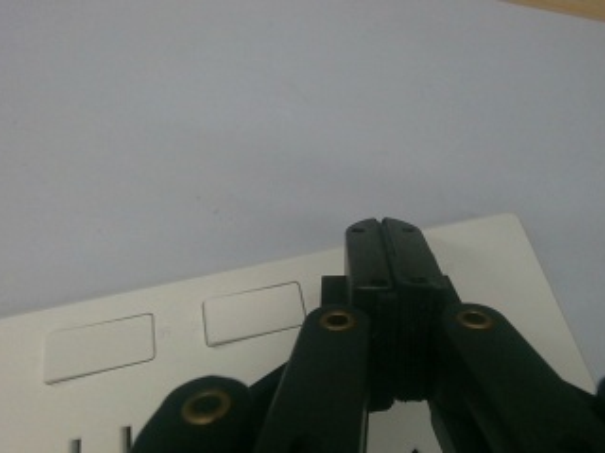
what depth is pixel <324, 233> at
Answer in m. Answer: 0.162 m
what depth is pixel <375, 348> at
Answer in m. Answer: 0.075 m
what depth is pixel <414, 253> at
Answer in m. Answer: 0.085 m
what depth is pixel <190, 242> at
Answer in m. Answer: 0.162 m
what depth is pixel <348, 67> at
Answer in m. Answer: 0.199 m
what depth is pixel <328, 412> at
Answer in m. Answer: 0.052 m
